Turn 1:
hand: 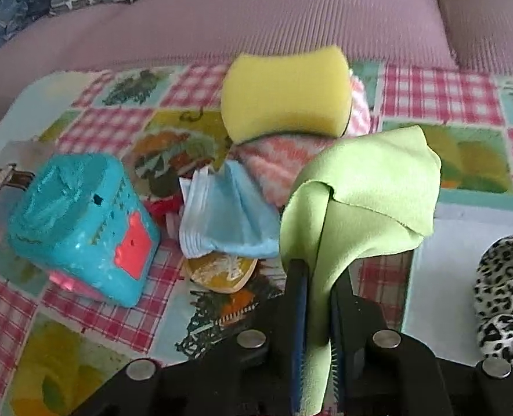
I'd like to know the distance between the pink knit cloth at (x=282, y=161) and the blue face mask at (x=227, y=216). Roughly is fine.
7 cm

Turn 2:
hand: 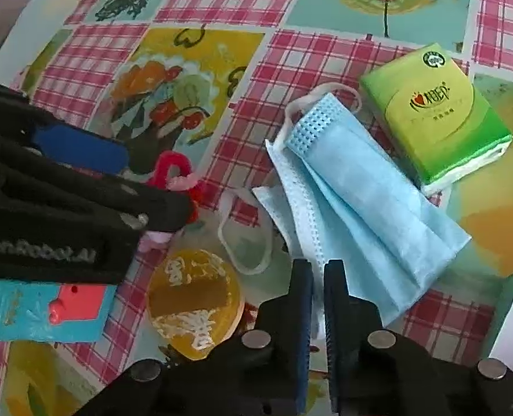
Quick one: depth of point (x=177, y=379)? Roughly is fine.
7 cm

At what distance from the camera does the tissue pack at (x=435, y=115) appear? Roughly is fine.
13 cm

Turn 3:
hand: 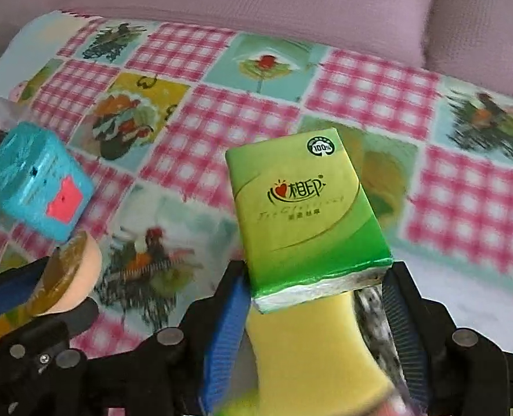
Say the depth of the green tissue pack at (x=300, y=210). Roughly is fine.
12 cm

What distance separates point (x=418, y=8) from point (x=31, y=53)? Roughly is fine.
63 cm

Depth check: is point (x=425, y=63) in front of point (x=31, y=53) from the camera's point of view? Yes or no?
Yes

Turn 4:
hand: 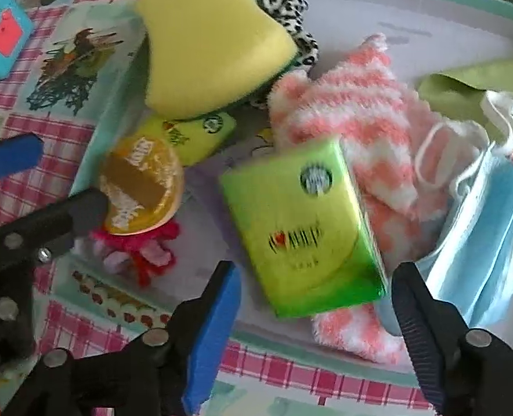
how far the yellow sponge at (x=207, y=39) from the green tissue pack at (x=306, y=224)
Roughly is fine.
10 cm

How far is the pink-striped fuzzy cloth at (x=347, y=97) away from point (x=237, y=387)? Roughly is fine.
16 cm

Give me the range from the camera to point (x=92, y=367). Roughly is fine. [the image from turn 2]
19 cm

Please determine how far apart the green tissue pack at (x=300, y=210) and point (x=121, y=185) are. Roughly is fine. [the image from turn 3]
26 cm

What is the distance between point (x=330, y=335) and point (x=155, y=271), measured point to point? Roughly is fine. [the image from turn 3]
16 cm

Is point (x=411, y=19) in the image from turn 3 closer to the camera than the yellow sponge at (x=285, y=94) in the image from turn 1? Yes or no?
No

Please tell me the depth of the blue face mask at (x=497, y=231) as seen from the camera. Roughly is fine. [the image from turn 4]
11 cm

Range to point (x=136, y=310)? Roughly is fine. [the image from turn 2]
19 cm

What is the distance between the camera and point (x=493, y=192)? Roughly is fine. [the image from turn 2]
14 cm

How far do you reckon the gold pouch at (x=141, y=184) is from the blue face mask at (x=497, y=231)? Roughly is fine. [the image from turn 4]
16 cm

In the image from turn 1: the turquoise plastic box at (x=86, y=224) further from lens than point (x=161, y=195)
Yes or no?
No

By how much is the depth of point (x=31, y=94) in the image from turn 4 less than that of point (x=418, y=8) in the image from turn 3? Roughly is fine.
16 cm

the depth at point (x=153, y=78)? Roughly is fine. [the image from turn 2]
24 cm

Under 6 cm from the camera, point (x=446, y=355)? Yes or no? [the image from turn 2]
No

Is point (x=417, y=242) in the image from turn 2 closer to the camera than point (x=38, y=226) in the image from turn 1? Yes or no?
Yes

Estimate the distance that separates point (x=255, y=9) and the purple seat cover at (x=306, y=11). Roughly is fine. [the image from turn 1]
10 cm

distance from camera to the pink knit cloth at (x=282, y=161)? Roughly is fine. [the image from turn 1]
27 cm

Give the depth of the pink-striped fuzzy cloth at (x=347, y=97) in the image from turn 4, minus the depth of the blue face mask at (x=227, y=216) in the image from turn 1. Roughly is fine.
-10 cm

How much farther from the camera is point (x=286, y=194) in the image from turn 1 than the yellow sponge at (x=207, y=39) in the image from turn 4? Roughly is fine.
7 cm

